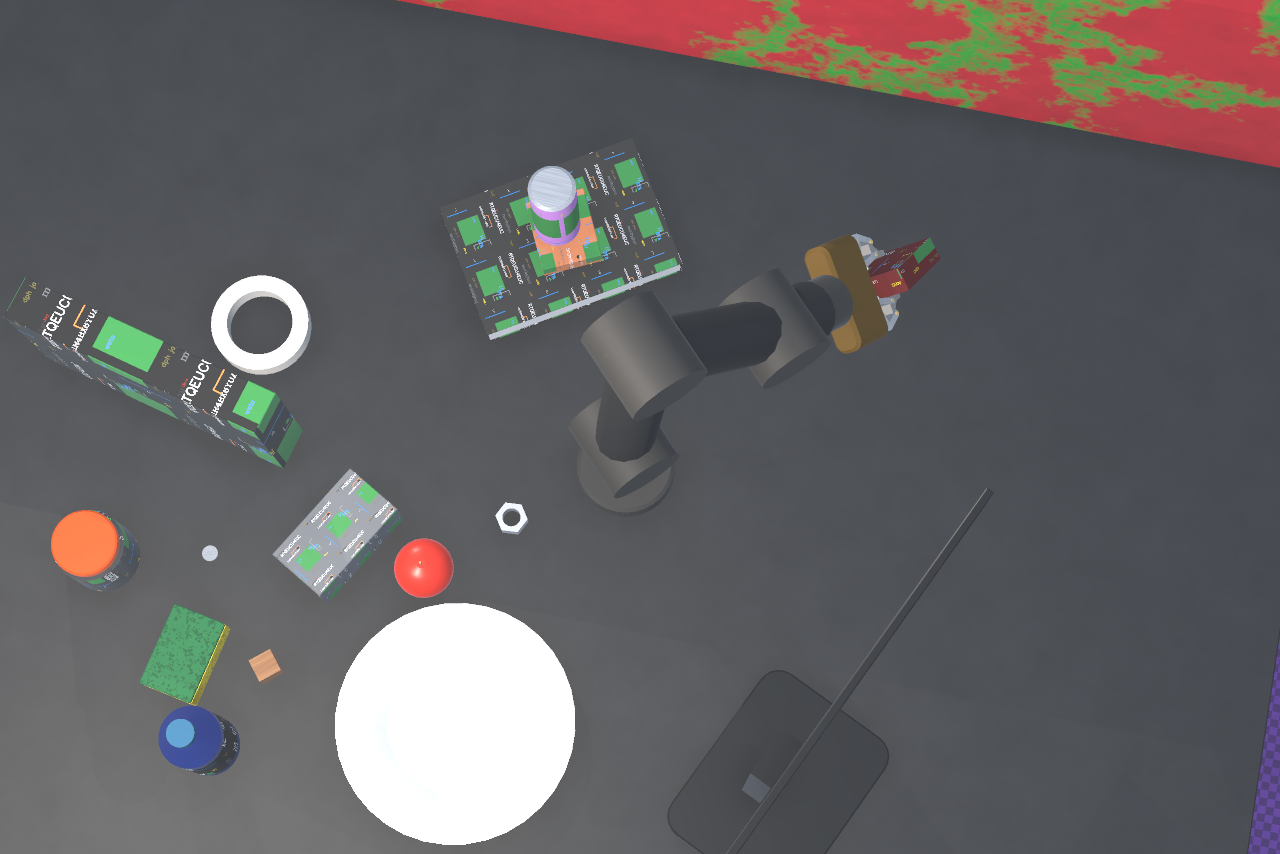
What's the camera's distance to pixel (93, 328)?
roughly 246 cm
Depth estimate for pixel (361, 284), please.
roughly 266 cm
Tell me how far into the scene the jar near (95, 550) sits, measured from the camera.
roughly 249 cm
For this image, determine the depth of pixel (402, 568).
roughly 253 cm
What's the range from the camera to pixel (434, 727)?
roughly 255 cm
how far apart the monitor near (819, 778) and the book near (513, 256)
roughly 69 cm
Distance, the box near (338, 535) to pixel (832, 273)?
roughly 62 cm
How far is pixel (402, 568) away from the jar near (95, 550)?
roughly 33 cm
